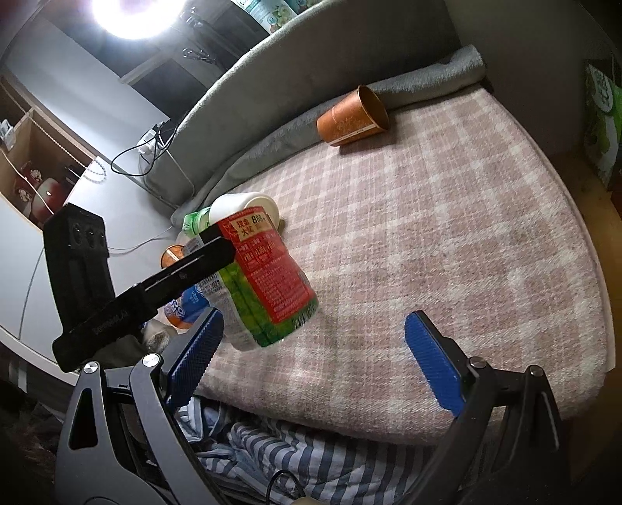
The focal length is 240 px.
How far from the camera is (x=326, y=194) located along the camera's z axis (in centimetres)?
30.2

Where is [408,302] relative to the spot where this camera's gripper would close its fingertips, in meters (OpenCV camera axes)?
(0.072, 0.006, 0.041)

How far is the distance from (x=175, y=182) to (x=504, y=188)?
2.322 ft

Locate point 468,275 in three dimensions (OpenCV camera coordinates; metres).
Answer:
(0.114, 0.021, 0.148)

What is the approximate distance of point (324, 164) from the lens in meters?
0.341

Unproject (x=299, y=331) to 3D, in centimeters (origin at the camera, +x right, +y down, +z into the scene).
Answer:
(-1.3, 8.2, 21.9)

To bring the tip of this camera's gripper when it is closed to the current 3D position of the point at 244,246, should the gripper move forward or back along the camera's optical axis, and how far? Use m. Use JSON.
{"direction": "forward", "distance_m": 0.024}

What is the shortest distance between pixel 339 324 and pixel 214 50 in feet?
1.788

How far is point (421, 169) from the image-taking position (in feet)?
0.736

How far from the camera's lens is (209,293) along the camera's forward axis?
15.2 cm

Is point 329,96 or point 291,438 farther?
point 329,96

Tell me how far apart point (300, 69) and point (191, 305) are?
0.386m

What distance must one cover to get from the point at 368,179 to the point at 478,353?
0.701ft

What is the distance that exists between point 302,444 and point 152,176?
0.711 metres

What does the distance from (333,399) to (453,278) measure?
0.433 feet

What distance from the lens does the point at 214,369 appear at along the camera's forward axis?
26.7 centimetres

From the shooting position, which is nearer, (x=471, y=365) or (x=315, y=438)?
(x=471, y=365)

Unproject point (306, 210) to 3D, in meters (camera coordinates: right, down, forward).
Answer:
(-0.008, -0.047, 0.312)

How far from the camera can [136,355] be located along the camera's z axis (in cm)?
13.5

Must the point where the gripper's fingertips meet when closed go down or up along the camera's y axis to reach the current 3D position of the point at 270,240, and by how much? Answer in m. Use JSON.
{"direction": "up", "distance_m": 0.041}

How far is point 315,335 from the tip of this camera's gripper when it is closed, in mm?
90

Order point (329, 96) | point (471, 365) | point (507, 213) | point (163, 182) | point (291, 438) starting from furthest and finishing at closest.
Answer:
point (163, 182)
point (329, 96)
point (291, 438)
point (507, 213)
point (471, 365)

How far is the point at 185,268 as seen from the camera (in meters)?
0.127

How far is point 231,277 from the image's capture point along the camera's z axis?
14.7 cm

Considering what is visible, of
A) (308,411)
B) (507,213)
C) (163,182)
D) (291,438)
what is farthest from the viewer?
(163,182)

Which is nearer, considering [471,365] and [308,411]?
[471,365]

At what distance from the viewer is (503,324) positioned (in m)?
0.115
